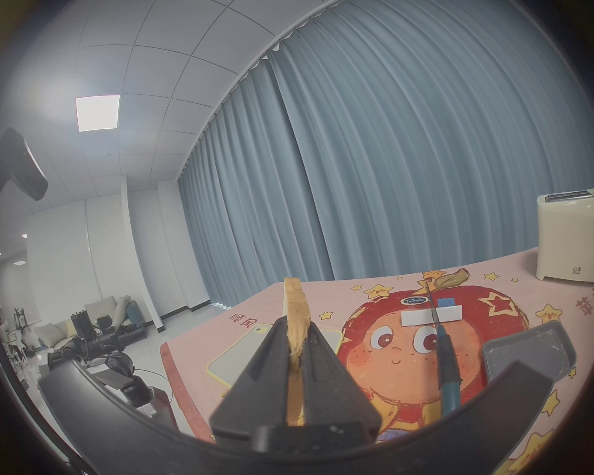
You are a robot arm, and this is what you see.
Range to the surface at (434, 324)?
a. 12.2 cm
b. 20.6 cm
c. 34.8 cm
b.

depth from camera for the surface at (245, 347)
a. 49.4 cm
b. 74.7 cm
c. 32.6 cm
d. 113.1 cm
c.

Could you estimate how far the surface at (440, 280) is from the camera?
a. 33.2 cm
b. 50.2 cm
a.

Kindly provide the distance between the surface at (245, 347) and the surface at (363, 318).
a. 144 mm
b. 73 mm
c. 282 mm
c.

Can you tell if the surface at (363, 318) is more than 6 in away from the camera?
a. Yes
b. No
a.

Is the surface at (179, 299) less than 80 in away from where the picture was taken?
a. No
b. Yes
a.

